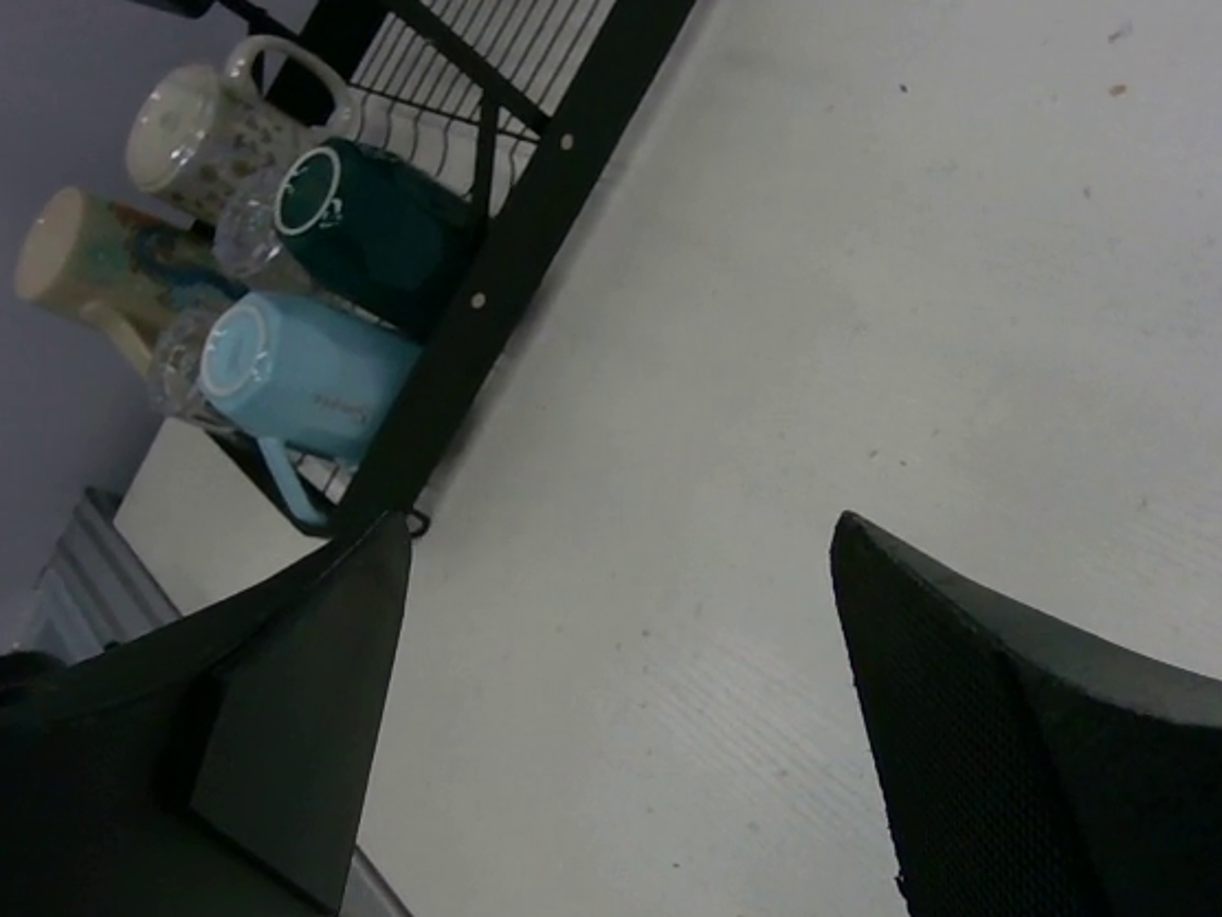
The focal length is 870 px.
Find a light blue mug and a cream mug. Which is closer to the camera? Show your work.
Light blue mug: pixel (306, 374), depth: about 41.0 cm
Cream mug: pixel (102, 262), depth: about 49.0 cm
Compare the depths: 41.0 < 49.0
Answer: light blue mug
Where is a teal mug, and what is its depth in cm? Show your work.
Pixel: (390, 240)
Edges: (283, 179), (462, 278)
Apparent size = sqrt((462 - 283)^2 + (278 - 179)^2) = 205 px
True size: about 9.8 cm
Depth = focal length * true size / apparent size = 870 * 9.8 / 205 = 41.6 cm
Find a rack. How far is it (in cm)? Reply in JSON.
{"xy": [502, 9], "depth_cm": 58.7}
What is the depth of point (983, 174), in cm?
37.5
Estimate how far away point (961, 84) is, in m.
0.39
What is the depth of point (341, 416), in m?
0.43
